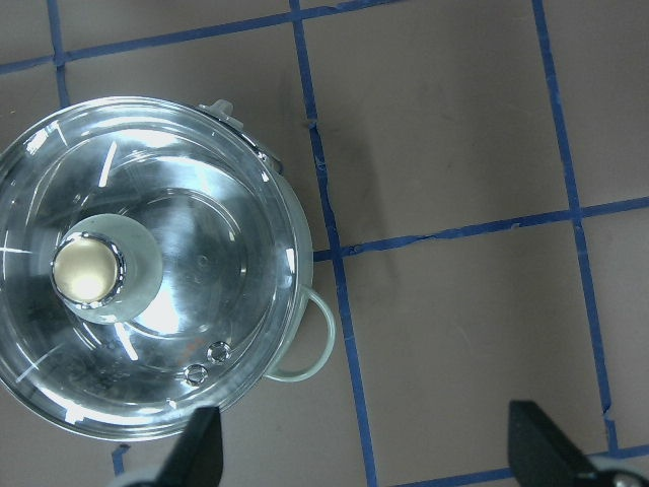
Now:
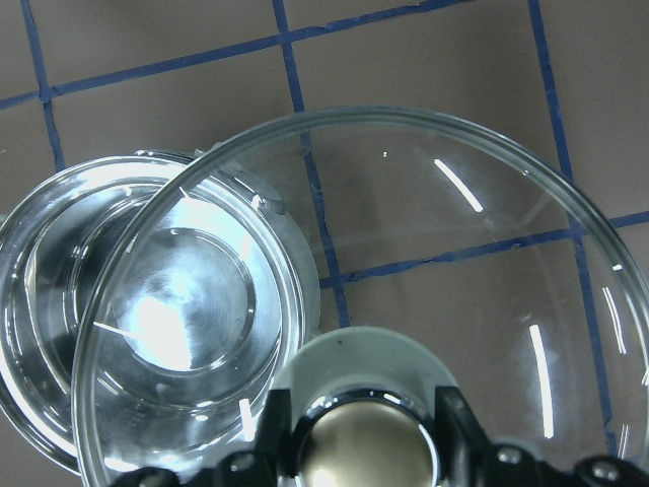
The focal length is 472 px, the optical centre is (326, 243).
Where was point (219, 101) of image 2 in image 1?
[229, 73]
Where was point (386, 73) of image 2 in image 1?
[393, 53]
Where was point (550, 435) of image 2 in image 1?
hidden
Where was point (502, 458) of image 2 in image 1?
on the gripper
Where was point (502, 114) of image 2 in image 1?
[504, 96]
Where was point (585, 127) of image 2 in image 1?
[584, 113]
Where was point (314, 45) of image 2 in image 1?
[324, 23]
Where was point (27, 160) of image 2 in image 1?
[36, 121]
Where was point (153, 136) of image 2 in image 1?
hidden
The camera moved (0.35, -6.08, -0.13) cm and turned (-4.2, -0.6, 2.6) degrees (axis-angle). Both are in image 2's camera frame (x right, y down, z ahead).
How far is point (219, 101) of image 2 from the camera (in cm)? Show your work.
Same point in image 1: (229, 73)
Lens distortion: small
With the camera's turn undone = (229, 73) rotated by (4.2, 0.6, -2.6) degrees = (223, 38)
Shift in y = 38 - 101 = -63 px
Pixels from centre = 38 - 243 = -205 px
Depth = (focal length × move down - pixels from centre × move ahead) / shift = (472 × (-6.08) - (-205) × (-0.13)) / (-63) = (-2869.76 - 26.65) / (-63) = -2896.41 / (-63) = 46.0 cm
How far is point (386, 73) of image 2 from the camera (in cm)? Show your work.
Same point in image 1: (393, 53)
Lens distortion: small
With the camera's turn undone = (393, 53) rotated by (4.2, 0.6, -2.6) degrees = (391, 8)
Shift in y = 8 - 73 = -65 px
Pixels from centre = 8 - 243 = -235 px
Depth = (focal length × move down - pixels from centre × move ahead) / shift = (472 × (-6.08) - (-235) × (-0.13)) / (-65) = (-2869.76 - 30.55) / (-65) = -2900.31 / (-65) = 44.6 cm
